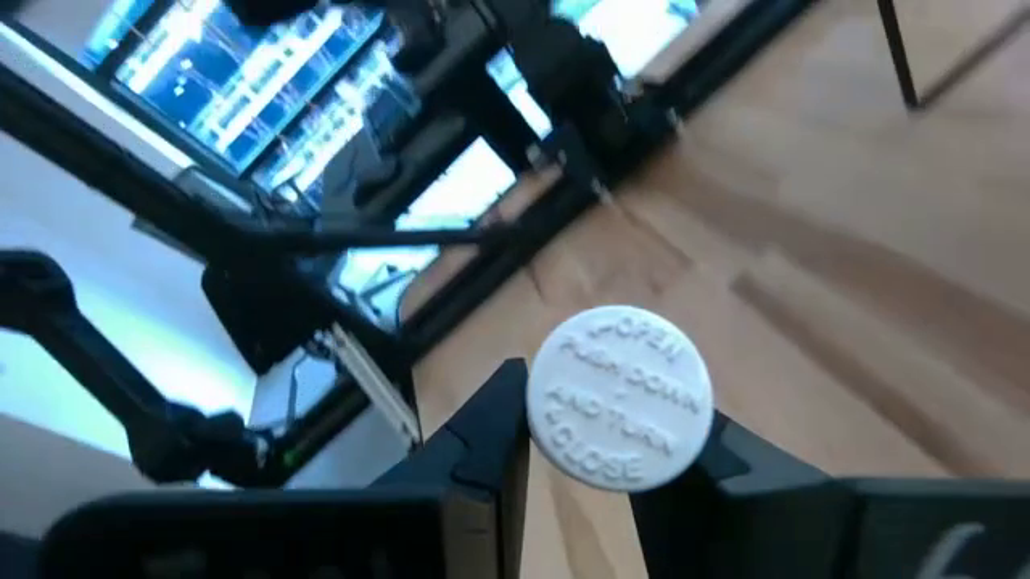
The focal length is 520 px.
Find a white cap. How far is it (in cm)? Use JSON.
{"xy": [620, 407], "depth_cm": 6.6}
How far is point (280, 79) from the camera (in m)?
3.129
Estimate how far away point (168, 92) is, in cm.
301.1
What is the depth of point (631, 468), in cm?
6.4
